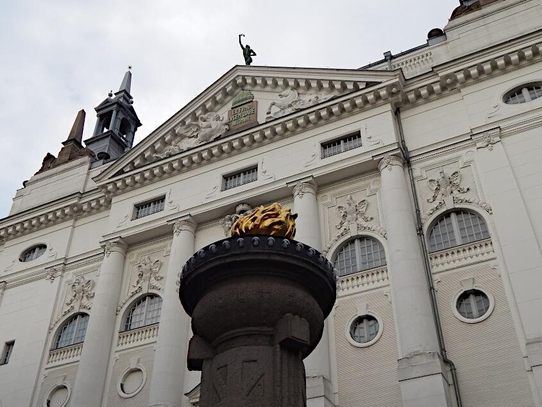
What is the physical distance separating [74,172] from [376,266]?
1907 cm

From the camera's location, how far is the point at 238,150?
1092 inches

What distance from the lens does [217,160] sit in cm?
2818

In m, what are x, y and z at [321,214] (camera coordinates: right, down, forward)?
(1.96, 0.43, 24.50)

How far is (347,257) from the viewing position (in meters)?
22.9

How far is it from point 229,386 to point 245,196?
16087 millimetres

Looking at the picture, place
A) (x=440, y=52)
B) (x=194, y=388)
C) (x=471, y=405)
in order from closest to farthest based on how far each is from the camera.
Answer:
(x=471, y=405)
(x=194, y=388)
(x=440, y=52)

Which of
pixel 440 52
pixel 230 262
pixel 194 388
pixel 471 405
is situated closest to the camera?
pixel 230 262

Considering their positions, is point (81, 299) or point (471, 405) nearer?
point (471, 405)

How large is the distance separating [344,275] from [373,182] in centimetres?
403

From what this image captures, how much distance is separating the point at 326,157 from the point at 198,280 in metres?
15.1

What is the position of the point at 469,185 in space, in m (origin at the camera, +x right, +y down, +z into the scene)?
(6.92, -0.63, 22.03)

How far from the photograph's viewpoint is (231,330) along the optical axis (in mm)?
10675

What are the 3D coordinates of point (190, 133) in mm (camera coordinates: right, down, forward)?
(-3853, -3349, 30329)

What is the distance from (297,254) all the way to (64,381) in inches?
712

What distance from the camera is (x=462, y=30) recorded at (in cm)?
2600

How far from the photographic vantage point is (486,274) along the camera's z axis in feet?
65.2

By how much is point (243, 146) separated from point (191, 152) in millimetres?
2494

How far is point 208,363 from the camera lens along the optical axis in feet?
35.4

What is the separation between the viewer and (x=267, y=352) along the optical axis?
10318mm

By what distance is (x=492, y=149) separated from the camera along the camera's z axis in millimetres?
22079

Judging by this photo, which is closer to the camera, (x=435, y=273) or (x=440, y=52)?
(x=435, y=273)

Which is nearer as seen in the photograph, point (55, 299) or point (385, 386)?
point (385, 386)
